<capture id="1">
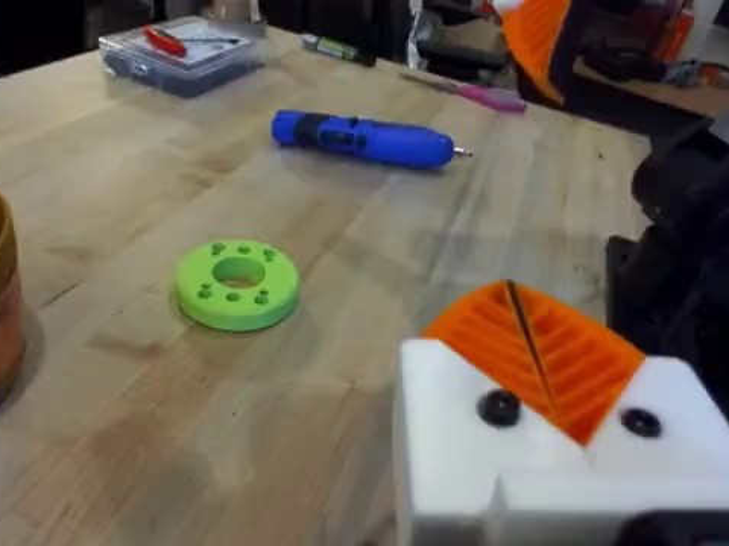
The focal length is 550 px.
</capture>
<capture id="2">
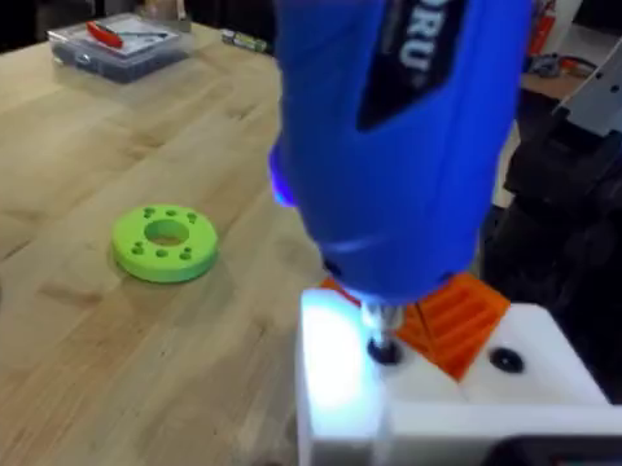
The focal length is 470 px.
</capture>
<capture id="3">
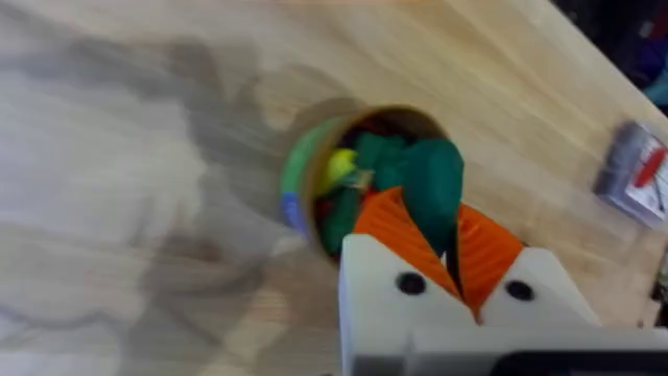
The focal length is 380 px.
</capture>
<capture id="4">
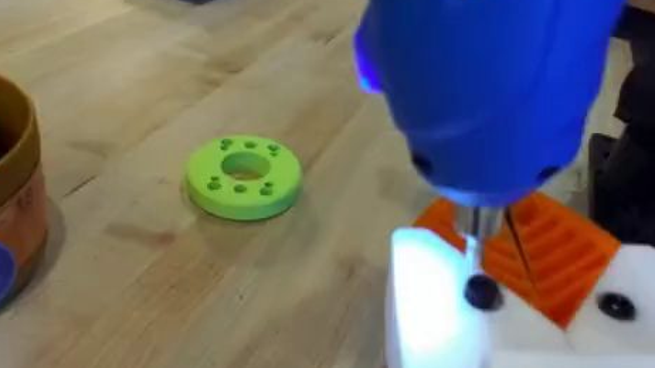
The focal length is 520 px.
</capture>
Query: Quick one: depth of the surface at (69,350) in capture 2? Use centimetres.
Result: Roughly 30.8 cm.
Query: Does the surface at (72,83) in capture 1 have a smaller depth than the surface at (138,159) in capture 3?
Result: Nope.
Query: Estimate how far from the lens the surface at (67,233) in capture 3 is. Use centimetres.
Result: Roughly 28.1 cm.
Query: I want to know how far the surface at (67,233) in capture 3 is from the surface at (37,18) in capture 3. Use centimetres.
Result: Roughly 14.9 cm.
